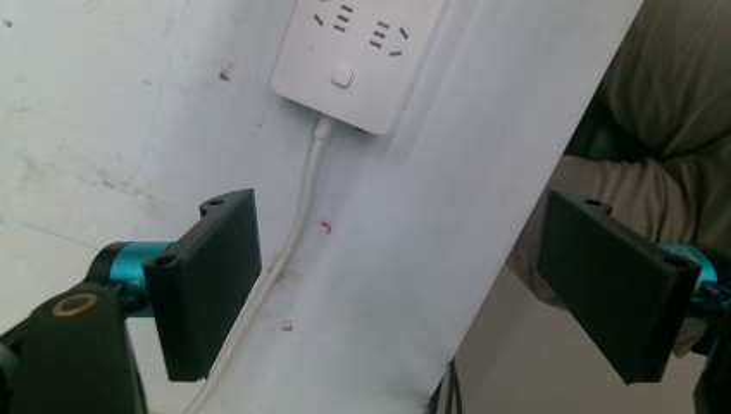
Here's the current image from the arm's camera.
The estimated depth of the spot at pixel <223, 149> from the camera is 28.7 cm.
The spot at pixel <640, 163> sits 46.3 cm from the camera.
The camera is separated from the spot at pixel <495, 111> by 28.3 cm.
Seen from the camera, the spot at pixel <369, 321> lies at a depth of 32.2 cm.
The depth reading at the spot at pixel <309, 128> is 28.4 cm.
